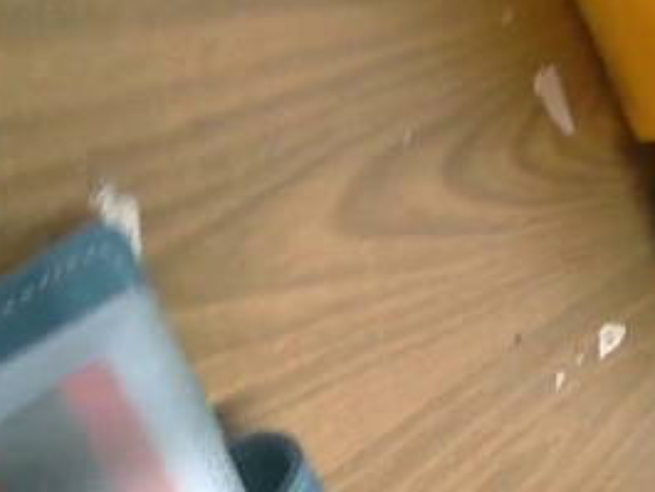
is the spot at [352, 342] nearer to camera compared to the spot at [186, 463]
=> No.
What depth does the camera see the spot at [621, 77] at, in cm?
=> 24.9
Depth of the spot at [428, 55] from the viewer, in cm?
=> 19.6
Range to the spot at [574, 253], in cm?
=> 24.6
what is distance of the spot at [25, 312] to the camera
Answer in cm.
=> 11.2
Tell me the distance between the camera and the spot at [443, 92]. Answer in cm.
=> 20.0
